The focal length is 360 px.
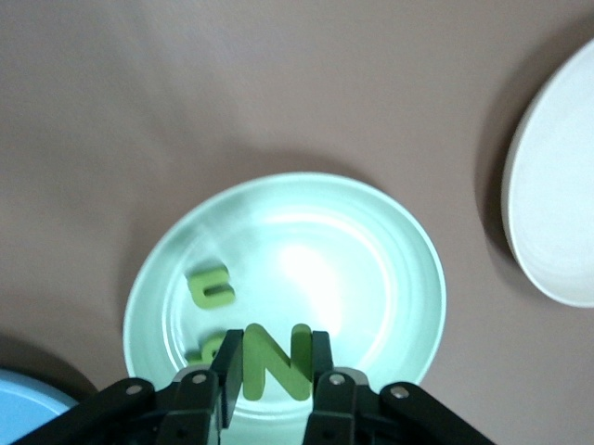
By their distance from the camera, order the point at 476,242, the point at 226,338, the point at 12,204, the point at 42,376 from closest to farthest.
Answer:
the point at 226,338 → the point at 12,204 → the point at 42,376 → the point at 476,242

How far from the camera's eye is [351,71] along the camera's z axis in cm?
20.8

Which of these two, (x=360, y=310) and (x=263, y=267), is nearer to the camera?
(x=263, y=267)

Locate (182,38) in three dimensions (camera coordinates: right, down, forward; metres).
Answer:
(-0.061, -0.097, 0.184)

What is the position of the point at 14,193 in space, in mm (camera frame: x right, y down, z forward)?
(-150, -17, 187)

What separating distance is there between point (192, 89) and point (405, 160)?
13.5cm

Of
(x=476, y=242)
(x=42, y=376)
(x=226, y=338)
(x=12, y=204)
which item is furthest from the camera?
(x=476, y=242)

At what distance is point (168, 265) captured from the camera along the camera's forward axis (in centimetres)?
19.7

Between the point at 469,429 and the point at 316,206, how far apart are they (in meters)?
0.14

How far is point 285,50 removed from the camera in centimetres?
19.7

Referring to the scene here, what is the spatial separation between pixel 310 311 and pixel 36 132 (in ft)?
0.61

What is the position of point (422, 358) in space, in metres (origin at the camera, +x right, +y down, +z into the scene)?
(0.085, 0.092, 0.249)

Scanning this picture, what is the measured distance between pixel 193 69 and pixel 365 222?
0.427 ft

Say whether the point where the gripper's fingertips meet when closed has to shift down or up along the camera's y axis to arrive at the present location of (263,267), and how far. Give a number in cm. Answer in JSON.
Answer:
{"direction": "up", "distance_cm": 3.7}

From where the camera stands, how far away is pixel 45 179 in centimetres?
18.8

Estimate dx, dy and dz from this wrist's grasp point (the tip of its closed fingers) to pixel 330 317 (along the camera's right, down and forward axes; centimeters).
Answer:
(3.1, 0.0, 8.1)

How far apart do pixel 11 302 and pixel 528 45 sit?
13.74 inches

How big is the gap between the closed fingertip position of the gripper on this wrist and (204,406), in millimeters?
62

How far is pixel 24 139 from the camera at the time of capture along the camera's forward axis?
181mm

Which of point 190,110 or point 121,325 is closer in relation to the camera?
point 190,110

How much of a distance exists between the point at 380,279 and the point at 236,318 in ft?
0.32

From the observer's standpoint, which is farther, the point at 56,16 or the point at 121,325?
the point at 121,325

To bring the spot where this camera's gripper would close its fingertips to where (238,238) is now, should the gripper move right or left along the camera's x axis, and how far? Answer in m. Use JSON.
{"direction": "left", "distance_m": 0.026}

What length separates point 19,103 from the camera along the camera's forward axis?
6.95 inches

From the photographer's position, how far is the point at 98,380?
0.23 meters

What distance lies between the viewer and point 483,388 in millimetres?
308

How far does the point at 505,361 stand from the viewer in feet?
1.00
